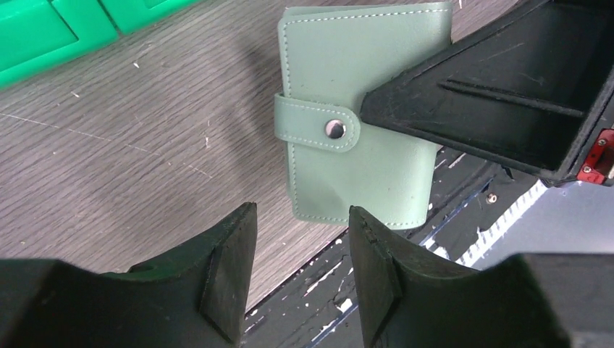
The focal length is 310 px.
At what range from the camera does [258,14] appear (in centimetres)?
19.6

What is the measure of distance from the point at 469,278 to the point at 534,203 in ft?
1.233

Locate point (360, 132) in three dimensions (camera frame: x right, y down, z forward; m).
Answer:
(0.025, -0.021, 0.148)

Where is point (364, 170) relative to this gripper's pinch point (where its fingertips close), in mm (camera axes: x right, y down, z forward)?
(31, -21, 5)

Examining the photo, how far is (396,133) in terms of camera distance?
0.145 meters

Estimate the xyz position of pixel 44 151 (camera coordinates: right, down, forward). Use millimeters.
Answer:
(-139, -13, 164)

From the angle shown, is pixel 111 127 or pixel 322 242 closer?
pixel 111 127

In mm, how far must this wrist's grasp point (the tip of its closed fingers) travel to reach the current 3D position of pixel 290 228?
83

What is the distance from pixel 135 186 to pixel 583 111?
21.1 centimetres

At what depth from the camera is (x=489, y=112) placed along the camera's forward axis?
12.2cm

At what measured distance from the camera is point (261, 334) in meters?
0.234

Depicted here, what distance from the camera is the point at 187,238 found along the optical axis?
0.201 m

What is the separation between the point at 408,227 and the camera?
6.38 inches

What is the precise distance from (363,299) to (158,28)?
17.6 centimetres

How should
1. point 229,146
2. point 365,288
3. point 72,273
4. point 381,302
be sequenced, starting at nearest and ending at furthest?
point 72,273, point 381,302, point 365,288, point 229,146

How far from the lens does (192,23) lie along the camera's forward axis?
18.2 centimetres

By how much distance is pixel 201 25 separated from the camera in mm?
184

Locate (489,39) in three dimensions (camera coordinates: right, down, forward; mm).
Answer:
(68, -51, 115)

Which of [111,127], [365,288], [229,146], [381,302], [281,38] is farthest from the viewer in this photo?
[229,146]

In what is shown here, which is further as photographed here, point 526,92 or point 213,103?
point 213,103

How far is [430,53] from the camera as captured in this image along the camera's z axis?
13.0 cm

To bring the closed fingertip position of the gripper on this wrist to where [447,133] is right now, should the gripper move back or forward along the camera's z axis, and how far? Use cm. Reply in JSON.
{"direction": "back", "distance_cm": 1.9}

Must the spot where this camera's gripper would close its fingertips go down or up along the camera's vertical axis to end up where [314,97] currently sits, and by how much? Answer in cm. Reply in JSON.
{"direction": "up", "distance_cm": 5.6}

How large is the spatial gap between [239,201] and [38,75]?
0.126 m

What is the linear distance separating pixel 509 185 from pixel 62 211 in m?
0.369
